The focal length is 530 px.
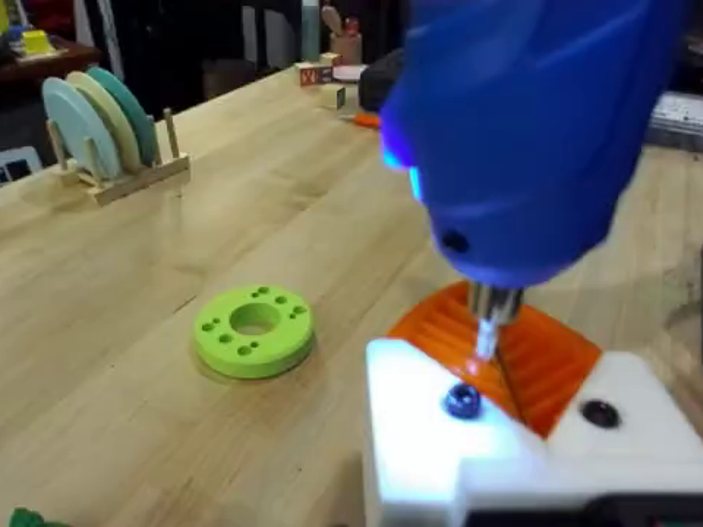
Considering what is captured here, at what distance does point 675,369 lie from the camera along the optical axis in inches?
15.76

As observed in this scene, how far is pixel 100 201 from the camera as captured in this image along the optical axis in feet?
1.866

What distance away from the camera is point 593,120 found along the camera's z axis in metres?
0.085

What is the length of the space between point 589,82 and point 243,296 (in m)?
0.362

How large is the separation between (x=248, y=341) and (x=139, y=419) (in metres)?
0.085

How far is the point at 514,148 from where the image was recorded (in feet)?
0.290

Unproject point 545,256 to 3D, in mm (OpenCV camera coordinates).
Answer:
(37, -1, 101)

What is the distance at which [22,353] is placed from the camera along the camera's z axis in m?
0.388

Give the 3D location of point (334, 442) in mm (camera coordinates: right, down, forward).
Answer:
(-11, 113, 335)

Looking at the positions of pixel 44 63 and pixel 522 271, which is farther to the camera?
pixel 44 63

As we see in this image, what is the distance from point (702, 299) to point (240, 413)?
403 mm

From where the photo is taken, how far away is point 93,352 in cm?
39.2

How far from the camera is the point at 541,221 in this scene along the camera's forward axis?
96mm

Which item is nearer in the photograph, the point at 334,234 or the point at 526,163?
the point at 526,163

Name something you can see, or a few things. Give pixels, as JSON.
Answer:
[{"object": "screw", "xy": [462, 403]}, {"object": "white holder", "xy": [525, 445]}]

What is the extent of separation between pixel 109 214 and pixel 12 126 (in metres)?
1.117

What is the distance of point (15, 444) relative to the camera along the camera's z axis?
32.6 centimetres

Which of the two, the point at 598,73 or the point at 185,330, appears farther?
the point at 185,330
